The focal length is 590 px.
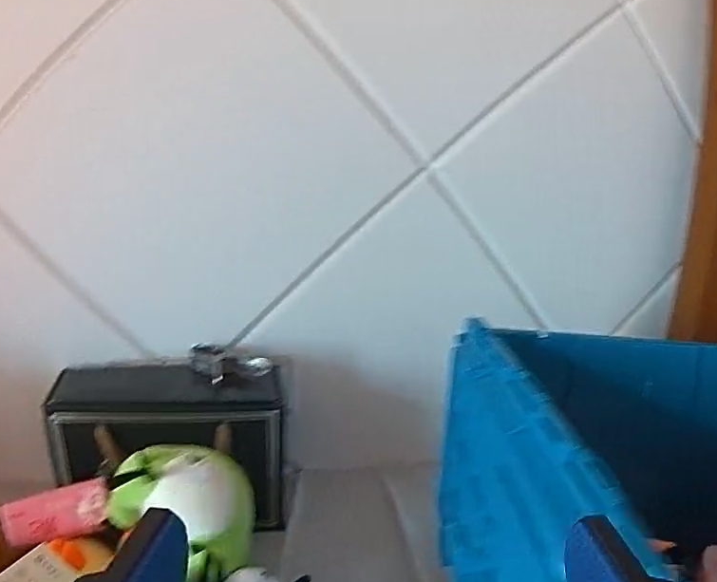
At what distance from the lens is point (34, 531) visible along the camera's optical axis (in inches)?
17.81

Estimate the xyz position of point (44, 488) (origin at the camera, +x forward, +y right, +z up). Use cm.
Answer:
(65.9, -41.8, -24.8)

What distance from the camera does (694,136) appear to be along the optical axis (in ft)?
2.65

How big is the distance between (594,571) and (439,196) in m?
0.66

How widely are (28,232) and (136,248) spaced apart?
0.442 ft

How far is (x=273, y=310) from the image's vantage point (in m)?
0.71

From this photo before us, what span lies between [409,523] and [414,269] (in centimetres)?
31.9

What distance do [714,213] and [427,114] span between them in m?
0.43

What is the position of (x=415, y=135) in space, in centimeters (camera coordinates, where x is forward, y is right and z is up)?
(70.1, 6.9, 19.2)

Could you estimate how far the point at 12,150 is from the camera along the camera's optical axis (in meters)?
0.58

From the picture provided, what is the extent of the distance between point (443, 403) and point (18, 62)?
713 millimetres

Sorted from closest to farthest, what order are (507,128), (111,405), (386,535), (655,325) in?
1. (111,405)
2. (386,535)
3. (507,128)
4. (655,325)

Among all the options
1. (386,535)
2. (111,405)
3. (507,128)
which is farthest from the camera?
(507,128)

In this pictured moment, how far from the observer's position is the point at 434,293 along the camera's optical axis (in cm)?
76.2

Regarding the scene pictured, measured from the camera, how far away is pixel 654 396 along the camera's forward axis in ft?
1.81

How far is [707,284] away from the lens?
2.462 feet

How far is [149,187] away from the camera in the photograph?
2.084 ft

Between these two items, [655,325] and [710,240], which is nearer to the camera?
[710,240]

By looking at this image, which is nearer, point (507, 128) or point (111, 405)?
point (111, 405)

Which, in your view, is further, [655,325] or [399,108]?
[655,325]

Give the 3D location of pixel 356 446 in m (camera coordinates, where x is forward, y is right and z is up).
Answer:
(0.790, -0.003, -0.215)

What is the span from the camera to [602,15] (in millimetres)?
717

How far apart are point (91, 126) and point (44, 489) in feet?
1.51
